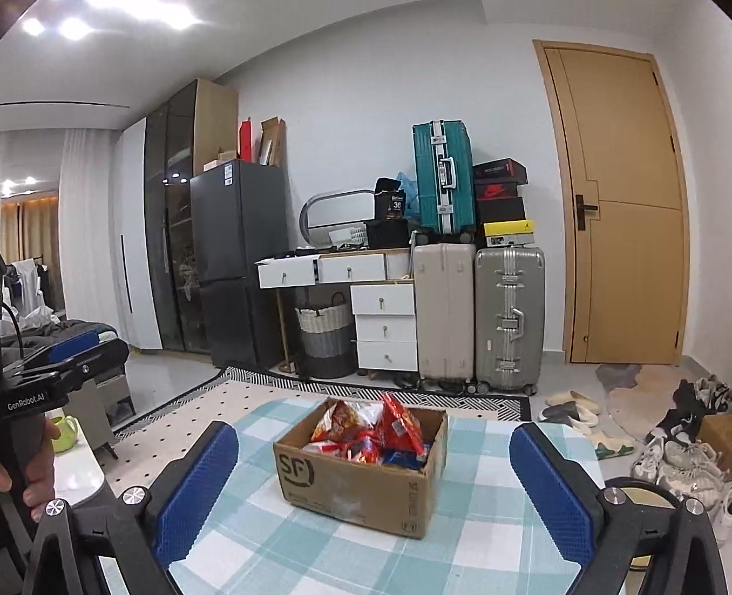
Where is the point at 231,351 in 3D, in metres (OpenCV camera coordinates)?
(-1.028, 0.395, 2.359)

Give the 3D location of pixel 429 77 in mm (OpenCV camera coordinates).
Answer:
(435, -1577, 1947)

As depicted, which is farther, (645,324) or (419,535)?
(645,324)

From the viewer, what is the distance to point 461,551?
0.983 ft

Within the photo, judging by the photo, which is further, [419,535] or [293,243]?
[293,243]

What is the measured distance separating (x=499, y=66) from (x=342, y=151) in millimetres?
1315

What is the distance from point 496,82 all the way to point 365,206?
130.1cm

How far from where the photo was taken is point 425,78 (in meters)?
1.958

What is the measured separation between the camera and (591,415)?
125.6 centimetres

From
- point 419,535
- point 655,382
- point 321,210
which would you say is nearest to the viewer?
point 419,535

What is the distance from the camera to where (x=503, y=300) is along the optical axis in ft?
5.104

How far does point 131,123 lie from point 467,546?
430.3 cm

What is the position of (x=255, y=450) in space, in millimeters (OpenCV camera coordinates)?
(-209, 279, 546)

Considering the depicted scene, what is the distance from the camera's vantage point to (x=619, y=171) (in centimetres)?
159.5

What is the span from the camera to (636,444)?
3.195ft

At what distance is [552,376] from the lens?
177.5 centimetres

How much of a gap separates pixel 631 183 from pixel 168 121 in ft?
12.291

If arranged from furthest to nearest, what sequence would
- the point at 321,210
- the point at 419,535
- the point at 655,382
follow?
the point at 321,210 → the point at 655,382 → the point at 419,535

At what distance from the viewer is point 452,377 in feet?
5.723

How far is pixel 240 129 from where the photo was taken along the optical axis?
240.6cm

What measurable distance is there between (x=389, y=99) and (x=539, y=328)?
1.814 m

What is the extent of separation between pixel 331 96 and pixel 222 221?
1248 millimetres

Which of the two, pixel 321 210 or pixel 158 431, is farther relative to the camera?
pixel 321 210
